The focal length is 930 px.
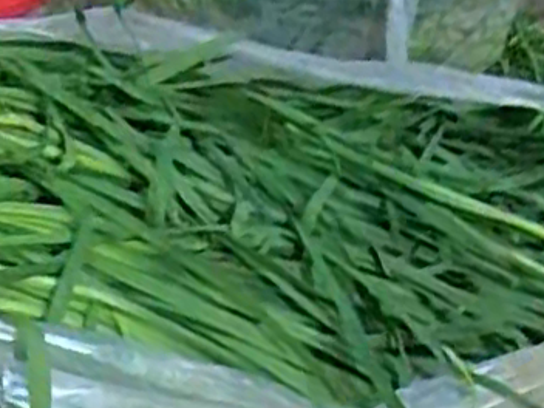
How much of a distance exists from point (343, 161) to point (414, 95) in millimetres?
111

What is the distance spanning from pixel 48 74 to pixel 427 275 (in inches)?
11.77

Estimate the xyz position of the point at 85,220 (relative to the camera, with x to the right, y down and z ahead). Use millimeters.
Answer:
(-105, 9, 518)

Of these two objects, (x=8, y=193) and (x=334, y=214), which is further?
(x=334, y=214)

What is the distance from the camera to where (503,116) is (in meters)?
0.74

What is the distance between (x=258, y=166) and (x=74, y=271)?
0.604 feet

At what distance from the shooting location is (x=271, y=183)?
637 millimetres

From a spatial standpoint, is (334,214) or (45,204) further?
(334,214)

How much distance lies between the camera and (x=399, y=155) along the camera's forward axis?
2.434ft

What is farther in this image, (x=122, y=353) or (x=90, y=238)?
(x=90, y=238)

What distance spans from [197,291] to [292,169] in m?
0.15

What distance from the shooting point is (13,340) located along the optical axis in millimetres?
429

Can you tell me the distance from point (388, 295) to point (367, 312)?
3.0 centimetres

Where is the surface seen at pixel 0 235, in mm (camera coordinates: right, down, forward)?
(-148, 17, 497)

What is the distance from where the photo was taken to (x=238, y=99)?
68.3 cm

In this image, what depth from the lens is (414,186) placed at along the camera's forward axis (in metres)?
0.69

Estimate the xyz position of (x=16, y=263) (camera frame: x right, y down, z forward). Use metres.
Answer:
(-0.137, 0.032, 0.488)

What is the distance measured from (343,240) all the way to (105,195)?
0.16 meters

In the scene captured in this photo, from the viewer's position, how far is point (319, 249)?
23.28 inches

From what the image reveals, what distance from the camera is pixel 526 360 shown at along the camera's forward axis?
1.897ft

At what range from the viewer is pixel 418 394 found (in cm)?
53.4

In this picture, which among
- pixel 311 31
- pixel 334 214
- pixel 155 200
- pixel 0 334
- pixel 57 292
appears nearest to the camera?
pixel 0 334

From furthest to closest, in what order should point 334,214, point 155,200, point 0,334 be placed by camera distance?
1. point 334,214
2. point 155,200
3. point 0,334
